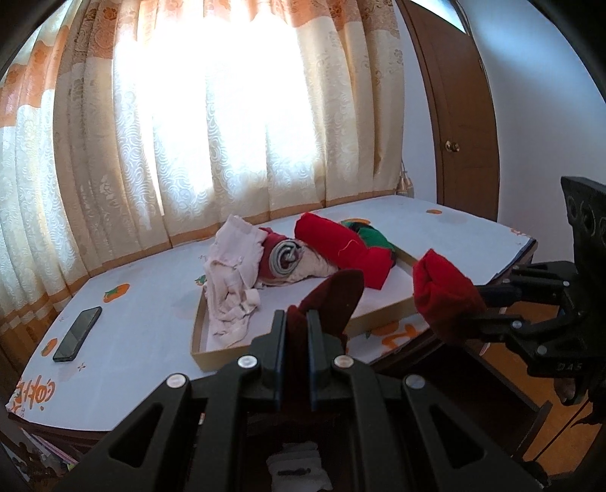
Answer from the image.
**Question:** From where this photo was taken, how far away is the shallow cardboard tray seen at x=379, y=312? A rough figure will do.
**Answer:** Depth: 23 cm.

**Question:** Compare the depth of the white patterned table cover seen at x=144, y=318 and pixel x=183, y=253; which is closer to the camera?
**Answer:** Going with the white patterned table cover seen at x=144, y=318.

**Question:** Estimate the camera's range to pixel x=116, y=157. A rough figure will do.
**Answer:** Somewhere near 44 cm.

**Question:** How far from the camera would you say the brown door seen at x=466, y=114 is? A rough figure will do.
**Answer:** 84 cm from the camera.

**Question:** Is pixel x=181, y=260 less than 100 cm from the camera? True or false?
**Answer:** true

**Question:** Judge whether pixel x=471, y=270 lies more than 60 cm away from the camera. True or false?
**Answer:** false

